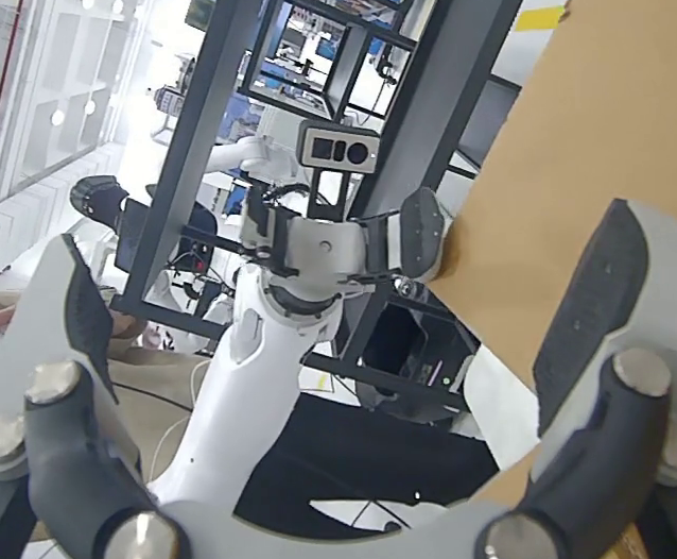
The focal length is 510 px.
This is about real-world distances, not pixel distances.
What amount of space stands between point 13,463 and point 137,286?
645mm

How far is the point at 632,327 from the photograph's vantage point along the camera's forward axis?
0.079 m

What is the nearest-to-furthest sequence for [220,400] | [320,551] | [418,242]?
[320,551], [418,242], [220,400]

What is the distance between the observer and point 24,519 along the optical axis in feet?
0.270

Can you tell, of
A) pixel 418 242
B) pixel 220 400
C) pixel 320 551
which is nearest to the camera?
pixel 320 551

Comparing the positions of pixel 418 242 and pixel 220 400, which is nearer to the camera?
pixel 418 242

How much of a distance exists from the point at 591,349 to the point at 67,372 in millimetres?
82

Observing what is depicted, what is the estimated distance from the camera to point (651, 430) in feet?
0.235

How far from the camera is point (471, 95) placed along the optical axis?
2.181 feet

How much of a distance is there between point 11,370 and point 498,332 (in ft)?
0.791

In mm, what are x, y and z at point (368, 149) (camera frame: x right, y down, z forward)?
(20, -98, 404)

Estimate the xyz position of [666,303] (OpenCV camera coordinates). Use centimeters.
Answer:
(5.0, 0.5, 7.9)

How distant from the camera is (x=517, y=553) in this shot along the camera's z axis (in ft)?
0.204

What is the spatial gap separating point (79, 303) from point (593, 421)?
0.289ft

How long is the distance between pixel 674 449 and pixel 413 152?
29.58 inches

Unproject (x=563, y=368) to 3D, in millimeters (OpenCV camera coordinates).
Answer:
(39, 16, 93)

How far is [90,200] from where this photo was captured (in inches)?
62.58

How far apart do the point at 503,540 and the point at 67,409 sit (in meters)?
0.060

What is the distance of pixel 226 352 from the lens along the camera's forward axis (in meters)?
0.507

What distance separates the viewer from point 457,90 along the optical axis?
2.234ft

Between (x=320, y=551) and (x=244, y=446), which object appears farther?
(x=244, y=446)

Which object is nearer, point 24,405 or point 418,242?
point 24,405

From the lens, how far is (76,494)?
0.069 metres
